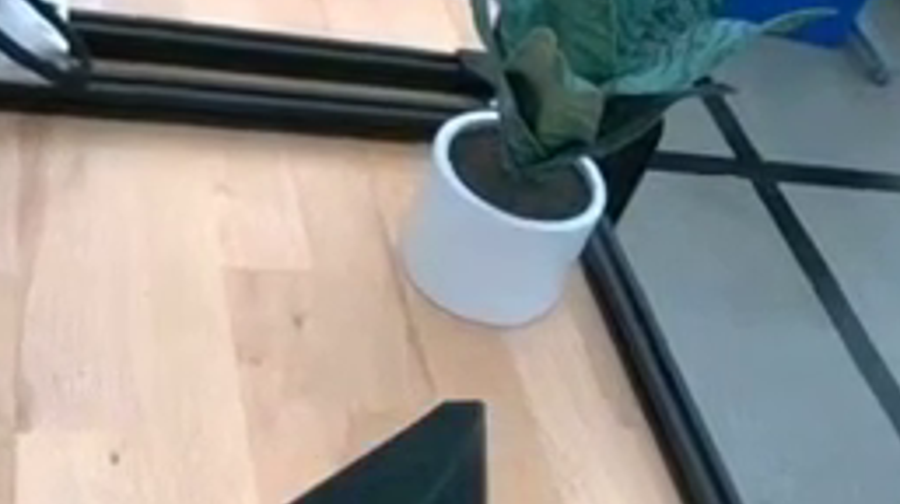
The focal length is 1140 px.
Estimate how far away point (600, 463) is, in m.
0.56
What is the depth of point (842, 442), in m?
1.91
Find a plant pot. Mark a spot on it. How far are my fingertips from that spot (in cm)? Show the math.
Where the fingertips would meet: at (700, 443), depth ≈ 10.9 cm
Plant pot: at (488, 257), depth ≈ 57.8 cm
Ahead = object depth - fingertip depth = 57.8 - 10.9 = 46.9 cm
Right of the fingertips ≈ -6.2 cm
Down from the fingertips ≈ -1.5 cm
Total distance = √(ahead² + right² + down²) = √(46.9² + (-6.2)² + (-1.5)²) = 47.3 cm
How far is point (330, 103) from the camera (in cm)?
66.9
